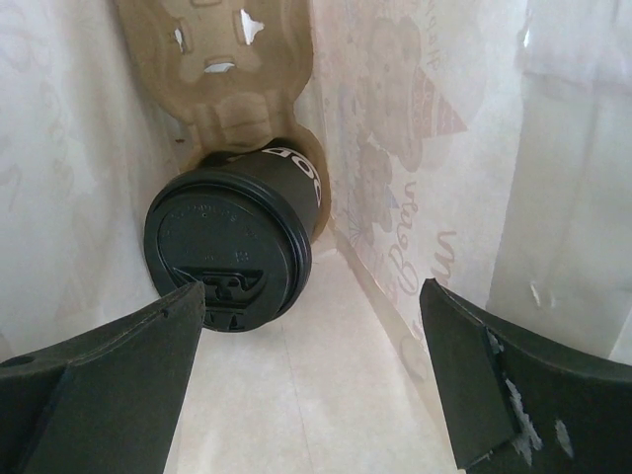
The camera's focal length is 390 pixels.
Checking: how far is point (321, 118) from my camera right now in metres?
=> 0.257
dist point (528, 244) to point (321, 118) in metres?
=> 0.181
Tell me the distance from the viewpoint to point (153, 451). (Unit: metres)
=> 0.103
Which is closest to the camera between point (121, 39) and point (335, 118)?
=> point (121, 39)
Checking: how far is point (554, 153) from my camera right now in metres?
=> 0.092
